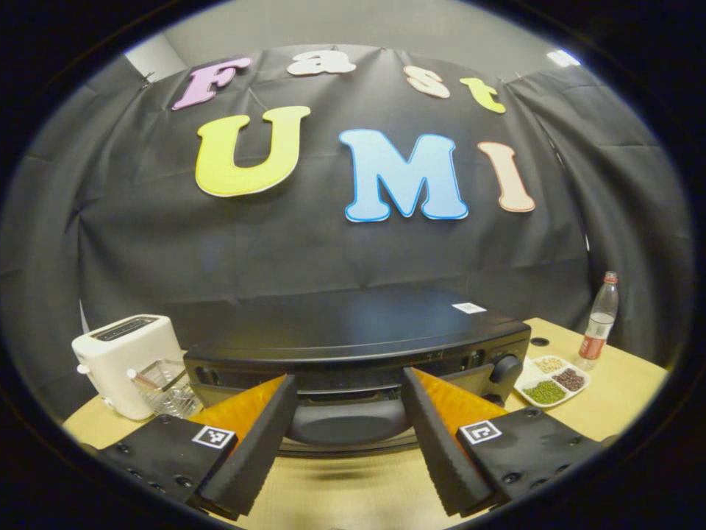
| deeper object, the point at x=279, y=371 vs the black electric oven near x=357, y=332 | black electric oven near x=357, y=332 |
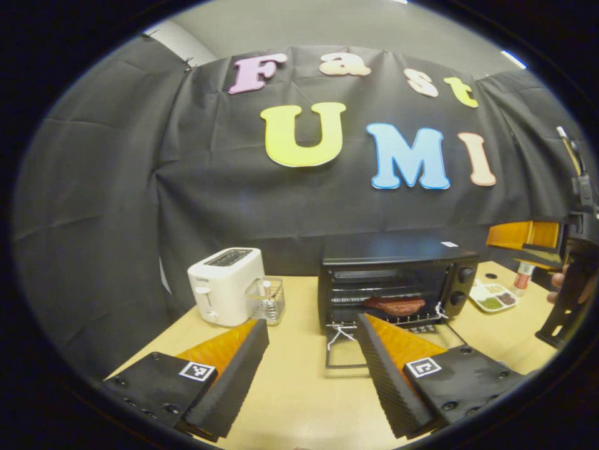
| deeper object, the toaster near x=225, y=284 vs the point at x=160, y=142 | point at x=160, y=142 |
